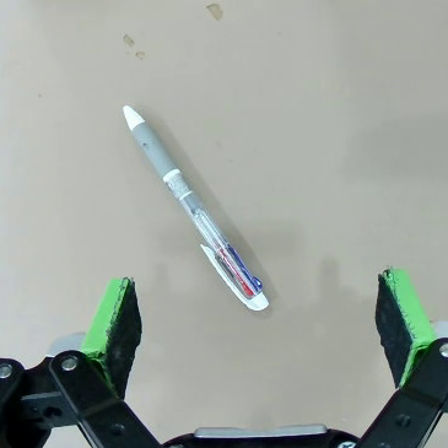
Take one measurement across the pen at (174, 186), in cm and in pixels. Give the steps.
Actual span ~ 13.6 cm
Endpoints: (124, 115), (261, 308)
Span in the image = sqrt((261 - 124)**2 + (308 - 115)**2) = 237 px
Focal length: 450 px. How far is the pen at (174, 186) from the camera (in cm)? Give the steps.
Distance = focal length * actual span / span in the image = 450 * 13.6 / 237 = 25.8 cm
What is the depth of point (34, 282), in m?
0.26
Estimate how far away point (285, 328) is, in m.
0.24
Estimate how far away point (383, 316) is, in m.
0.13
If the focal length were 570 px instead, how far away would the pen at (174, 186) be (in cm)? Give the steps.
Distance = focal length * actual span / span in the image = 570 * 13.6 / 237 = 32.7 cm
